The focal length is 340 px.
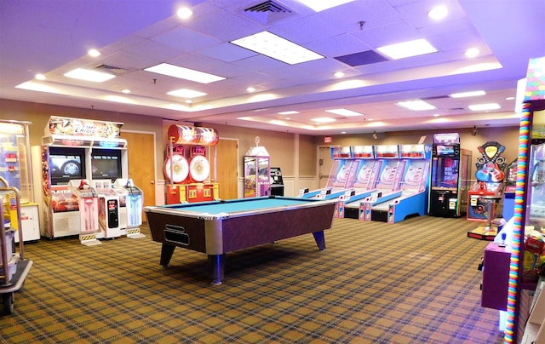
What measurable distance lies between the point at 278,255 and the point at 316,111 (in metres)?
4.76

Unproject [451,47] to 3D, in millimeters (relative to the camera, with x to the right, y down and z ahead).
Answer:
(2158, -1502, 4059)

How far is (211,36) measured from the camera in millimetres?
3758

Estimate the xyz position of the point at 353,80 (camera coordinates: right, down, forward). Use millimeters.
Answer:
(1314, -1479, 5445)

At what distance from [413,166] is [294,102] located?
4888 millimetres

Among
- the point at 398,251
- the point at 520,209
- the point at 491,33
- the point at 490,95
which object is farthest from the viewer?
the point at 490,95

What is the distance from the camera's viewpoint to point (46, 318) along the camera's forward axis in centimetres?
305

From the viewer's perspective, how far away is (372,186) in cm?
996

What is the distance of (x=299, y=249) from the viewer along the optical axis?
5586 millimetres

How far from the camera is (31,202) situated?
19.9 feet

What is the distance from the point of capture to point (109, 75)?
534 centimetres

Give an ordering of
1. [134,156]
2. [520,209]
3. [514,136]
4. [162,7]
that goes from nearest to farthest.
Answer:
[520,209], [162,7], [134,156], [514,136]

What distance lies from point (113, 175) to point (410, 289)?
5713mm

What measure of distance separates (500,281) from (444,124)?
841cm

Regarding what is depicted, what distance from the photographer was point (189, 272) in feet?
14.2

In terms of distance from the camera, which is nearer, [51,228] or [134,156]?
[51,228]

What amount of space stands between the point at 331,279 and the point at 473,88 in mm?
3795

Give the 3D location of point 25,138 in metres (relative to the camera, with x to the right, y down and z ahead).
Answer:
(-4.45, -0.61, 6.08)

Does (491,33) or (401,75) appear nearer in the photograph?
(491,33)

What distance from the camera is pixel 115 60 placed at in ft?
15.1

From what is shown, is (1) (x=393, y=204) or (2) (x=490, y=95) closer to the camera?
(2) (x=490, y=95)

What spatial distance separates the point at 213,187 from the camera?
8.89 m

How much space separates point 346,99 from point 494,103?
3730 mm
